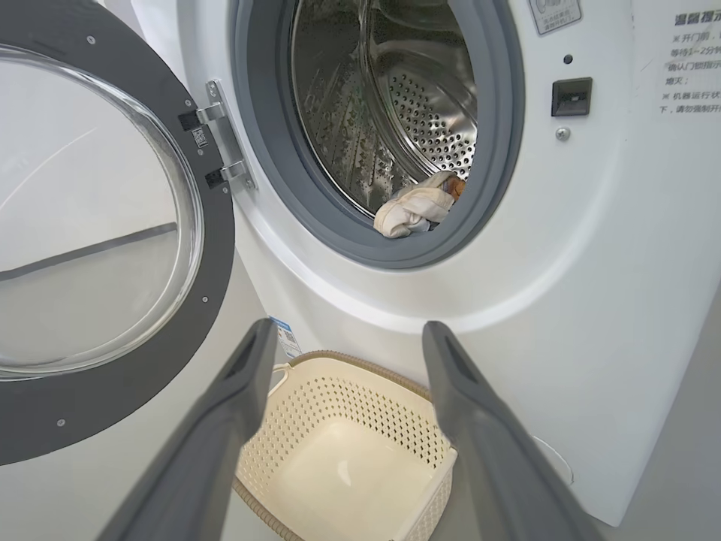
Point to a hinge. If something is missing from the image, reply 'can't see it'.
218,143
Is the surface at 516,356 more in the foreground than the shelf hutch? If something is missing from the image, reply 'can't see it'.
can't see it
